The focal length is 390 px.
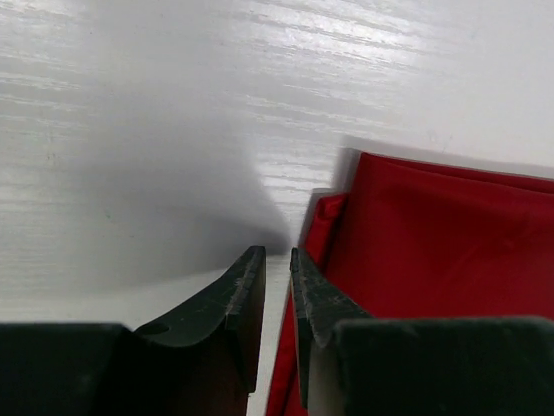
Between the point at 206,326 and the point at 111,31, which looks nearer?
the point at 206,326

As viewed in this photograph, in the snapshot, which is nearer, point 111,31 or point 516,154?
point 111,31

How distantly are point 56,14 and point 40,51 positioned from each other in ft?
0.034

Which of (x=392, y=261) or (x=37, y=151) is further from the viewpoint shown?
(x=392, y=261)

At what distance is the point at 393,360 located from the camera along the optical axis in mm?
32

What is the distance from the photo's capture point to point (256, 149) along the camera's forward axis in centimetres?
13.1

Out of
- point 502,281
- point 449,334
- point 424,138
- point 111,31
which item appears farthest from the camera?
point 502,281

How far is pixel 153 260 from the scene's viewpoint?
13.9 centimetres

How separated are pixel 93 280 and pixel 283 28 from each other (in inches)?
4.05

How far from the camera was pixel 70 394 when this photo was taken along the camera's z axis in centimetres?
3.2

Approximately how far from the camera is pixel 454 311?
19.8cm

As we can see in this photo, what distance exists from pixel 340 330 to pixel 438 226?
5.65 inches

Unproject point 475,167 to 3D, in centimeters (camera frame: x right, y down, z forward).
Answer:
(8.5, -1.7, 16.5)

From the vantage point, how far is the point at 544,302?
22.2 centimetres

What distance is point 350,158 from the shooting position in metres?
0.144

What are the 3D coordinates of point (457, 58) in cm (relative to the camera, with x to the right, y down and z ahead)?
(6.5, -5.4, 13.8)

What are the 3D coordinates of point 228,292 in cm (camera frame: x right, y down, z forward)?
(-1.2, 2.1, 9.8)

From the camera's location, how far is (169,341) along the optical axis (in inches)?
2.58

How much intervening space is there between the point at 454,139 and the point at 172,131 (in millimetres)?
109

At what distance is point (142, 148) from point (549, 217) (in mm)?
184

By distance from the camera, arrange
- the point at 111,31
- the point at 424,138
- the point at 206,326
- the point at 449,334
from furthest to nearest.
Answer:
the point at 424,138 → the point at 111,31 → the point at 206,326 → the point at 449,334

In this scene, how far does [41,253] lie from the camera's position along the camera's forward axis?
0.126 meters

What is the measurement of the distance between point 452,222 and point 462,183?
0.019 meters
